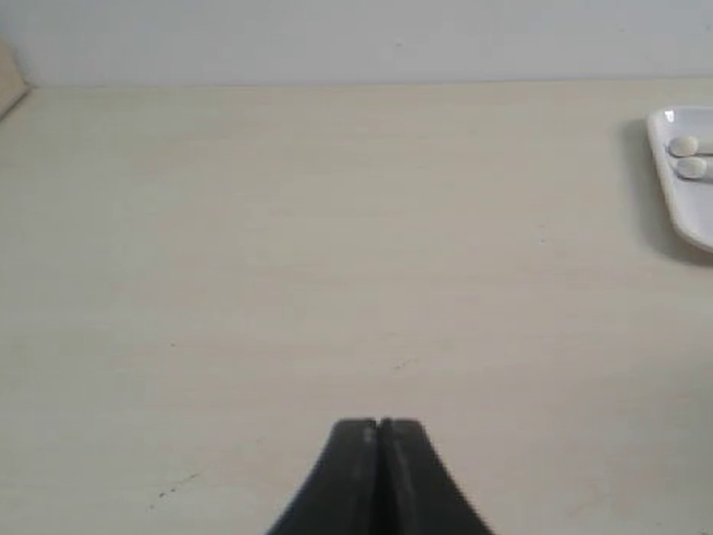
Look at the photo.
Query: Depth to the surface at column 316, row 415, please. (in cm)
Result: 35.7
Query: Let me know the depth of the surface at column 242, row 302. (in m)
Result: 0.429
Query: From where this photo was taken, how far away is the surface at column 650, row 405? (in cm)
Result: 35.0
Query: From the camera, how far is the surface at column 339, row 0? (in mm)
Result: 625
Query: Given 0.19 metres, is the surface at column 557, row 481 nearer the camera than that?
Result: No
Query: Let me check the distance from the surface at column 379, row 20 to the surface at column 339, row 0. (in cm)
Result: 3.6
